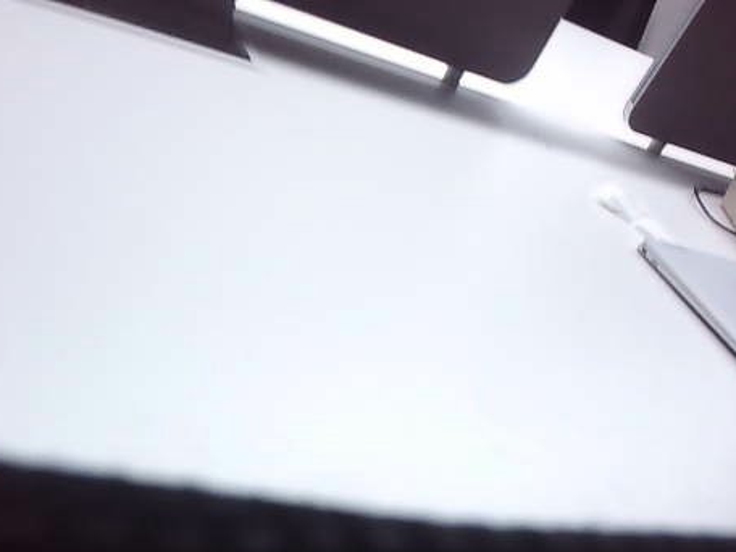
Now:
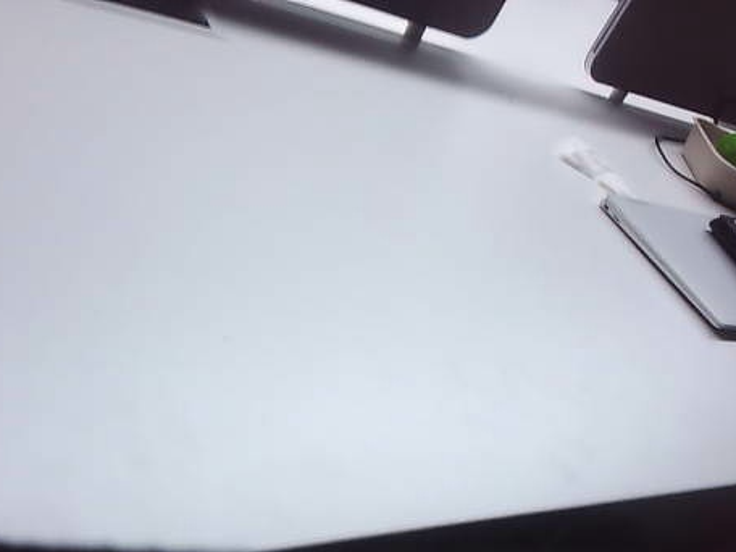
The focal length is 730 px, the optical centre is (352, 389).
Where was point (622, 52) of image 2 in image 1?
[660, 104]
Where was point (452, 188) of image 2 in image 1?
[486, 224]
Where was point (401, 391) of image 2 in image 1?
[426, 420]
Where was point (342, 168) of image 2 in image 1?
[375, 199]
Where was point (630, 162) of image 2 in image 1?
[668, 209]
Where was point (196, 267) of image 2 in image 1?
[219, 284]
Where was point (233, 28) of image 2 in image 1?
[270, 61]
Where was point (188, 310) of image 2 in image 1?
[207, 326]
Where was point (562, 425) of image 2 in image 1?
[597, 466]
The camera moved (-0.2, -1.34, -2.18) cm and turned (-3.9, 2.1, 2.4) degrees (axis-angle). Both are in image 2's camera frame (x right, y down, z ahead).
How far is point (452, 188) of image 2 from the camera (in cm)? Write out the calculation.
In image 1: (486, 224)
Lens distortion: small
Without the rotation = (486, 224) rotated by (3.9, -2.1, -2.4) degrees = (453, 167)
Shift in y = 167 - 188 = -21 px
Pixels from centre = 167 - 389 = -222 px
Depth = (focal length × move down - pixels from centre × move ahead) / shift = (730 × (-1.34) - (-222) × (-2.18)) / (-21) = (-978.2 - 483.96) / (-21) = -1462.16 / (-21) = 69.6 cm
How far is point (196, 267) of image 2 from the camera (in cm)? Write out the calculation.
In image 1: (219, 284)
Lens distortion: small
Without the rotation = (219, 284) rotated by (3.9, -2.1, -2.4) degrees = (184, 238)
Shift in y = 238 - 267 = -29 px
Pixels from centre = 238 - 389 = -151 px
Depth = (focal length × move down - pixels from centre × move ahead) / shift = (730 × (-1.34) - (-151) × (-2.18)) / (-29) = (-978.2 - 329.18) / (-29) = -1307.38 / (-29) = 45.1 cm
